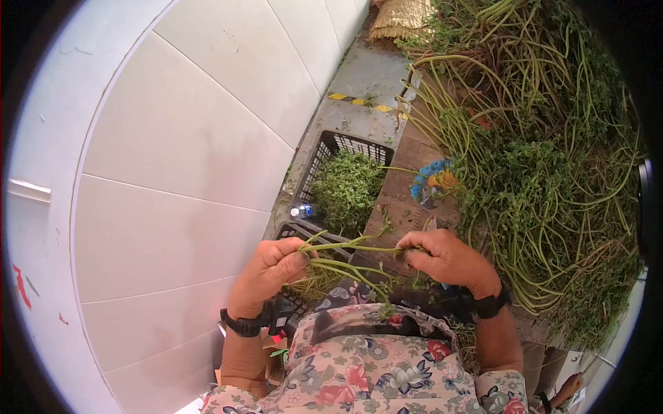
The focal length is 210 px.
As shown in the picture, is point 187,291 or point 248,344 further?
point 187,291

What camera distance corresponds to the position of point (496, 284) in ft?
0.634

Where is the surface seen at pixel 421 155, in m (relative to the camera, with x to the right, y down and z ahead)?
(0.172, -0.109, 0.365)

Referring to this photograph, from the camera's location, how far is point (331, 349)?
0.787 ft

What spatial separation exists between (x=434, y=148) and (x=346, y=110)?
94.9 centimetres

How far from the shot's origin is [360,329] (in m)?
0.299

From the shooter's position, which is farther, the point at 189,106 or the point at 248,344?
the point at 189,106

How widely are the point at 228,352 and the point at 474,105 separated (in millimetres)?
662

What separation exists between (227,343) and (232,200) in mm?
703

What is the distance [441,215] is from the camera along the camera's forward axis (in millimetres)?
349

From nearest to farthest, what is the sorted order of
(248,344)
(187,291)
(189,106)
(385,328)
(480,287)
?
(480,287) < (248,344) < (385,328) < (189,106) < (187,291)

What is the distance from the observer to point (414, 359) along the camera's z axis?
20.6 cm

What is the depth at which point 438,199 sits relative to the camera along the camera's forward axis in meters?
0.353

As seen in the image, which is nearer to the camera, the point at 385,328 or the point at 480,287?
the point at 480,287

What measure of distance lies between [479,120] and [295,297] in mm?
1176

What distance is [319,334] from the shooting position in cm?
33.1

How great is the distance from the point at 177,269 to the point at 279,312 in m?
0.700

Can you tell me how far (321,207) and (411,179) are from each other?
66.5 centimetres

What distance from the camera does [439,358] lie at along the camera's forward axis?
21.1 cm

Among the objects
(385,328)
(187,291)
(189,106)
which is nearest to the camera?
(385,328)

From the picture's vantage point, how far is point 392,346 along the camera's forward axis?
0.783ft

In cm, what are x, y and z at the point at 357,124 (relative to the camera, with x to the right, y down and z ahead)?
(15.7, -52.1, 115.6)

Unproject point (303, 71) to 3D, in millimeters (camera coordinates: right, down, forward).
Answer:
(-141, -729, 909)
